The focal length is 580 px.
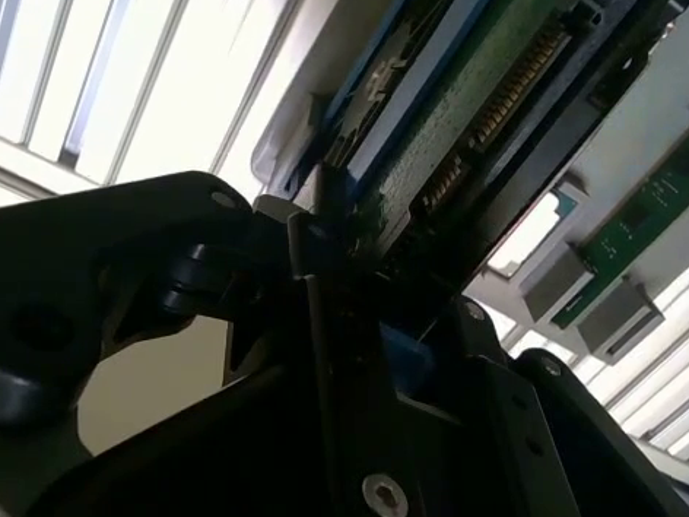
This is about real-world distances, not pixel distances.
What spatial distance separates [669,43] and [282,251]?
192mm

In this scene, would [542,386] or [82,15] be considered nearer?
[542,386]

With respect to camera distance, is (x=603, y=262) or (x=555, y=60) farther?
(x=603, y=262)

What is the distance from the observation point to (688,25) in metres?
0.216

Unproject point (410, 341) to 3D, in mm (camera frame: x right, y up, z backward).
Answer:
(13, -17, -118)

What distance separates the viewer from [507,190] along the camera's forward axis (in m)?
0.108

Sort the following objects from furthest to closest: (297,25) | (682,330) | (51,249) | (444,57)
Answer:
(682,330)
(297,25)
(444,57)
(51,249)

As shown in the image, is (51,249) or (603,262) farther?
(603,262)

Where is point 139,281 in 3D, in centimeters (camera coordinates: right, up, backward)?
(-3.4, -0.4, -9.6)

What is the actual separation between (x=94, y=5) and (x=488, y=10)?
17.4 centimetres

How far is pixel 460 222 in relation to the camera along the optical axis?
11.2 centimetres

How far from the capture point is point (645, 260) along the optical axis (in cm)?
27.0

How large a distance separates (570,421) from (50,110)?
24.4cm

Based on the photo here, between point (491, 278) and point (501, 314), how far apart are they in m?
0.025

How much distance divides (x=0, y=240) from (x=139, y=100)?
18.5cm

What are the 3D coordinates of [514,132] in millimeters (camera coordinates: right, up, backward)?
(31, 23, -105)

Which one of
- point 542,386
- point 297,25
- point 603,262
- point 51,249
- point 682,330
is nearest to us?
point 51,249

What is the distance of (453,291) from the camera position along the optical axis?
0.390ft

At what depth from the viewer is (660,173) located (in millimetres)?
247

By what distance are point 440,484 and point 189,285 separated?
0.178ft

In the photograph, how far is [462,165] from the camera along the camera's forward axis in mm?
111

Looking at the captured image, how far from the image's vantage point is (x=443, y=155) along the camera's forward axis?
11.5cm

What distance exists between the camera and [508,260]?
27.1 centimetres
